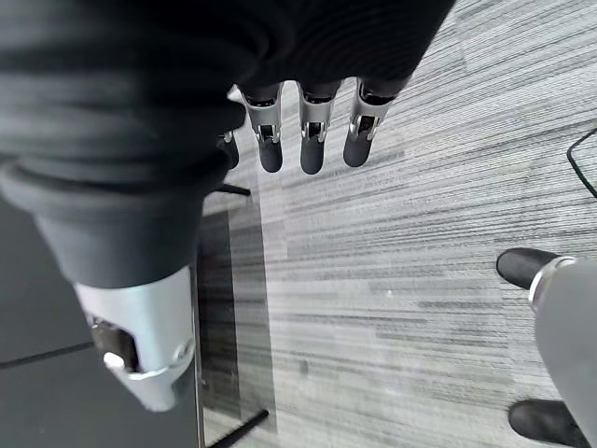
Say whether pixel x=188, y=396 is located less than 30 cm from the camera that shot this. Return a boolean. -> false
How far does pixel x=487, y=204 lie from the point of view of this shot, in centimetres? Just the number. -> 51.2
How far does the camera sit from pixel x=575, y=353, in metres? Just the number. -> 0.189
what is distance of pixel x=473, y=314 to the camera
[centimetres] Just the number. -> 53.0
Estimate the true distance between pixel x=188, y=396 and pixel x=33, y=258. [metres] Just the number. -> 0.378
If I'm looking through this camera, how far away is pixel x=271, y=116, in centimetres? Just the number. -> 14.8
